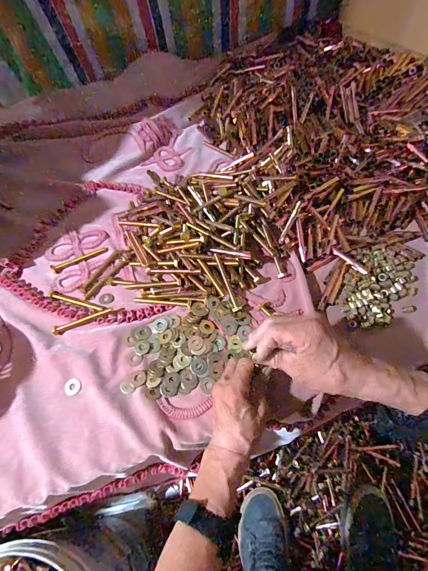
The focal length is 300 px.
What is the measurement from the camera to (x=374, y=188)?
23.22 inches

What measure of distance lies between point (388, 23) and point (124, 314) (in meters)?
1.029

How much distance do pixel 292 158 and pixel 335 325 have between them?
349 mm

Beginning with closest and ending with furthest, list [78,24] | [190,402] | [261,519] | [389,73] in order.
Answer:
[190,402], [261,519], [389,73], [78,24]

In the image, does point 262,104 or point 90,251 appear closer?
point 90,251

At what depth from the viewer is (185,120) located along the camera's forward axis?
783 mm

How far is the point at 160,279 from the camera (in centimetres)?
56.3

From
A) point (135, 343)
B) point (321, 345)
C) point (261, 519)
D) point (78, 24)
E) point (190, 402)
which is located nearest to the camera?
point (321, 345)

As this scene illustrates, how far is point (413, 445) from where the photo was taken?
2.273 feet

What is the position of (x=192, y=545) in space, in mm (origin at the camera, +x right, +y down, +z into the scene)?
(-22, 266, 302)

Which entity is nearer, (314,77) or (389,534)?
(389,534)

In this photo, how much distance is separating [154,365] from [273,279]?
0.841ft

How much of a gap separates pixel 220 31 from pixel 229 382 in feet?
3.361

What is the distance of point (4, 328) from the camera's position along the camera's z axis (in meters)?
0.540

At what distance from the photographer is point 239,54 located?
3.105ft

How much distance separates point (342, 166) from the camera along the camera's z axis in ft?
2.045

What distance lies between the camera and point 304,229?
580mm

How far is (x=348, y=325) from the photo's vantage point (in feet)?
1.611

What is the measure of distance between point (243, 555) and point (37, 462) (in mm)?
439

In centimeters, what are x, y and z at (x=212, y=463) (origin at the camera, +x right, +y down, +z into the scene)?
(-0.2, 22.1, 37.0)

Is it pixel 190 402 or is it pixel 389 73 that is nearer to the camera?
pixel 190 402

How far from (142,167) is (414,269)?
60.2cm

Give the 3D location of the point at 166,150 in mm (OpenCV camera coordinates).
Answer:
(-113, -321, 743)
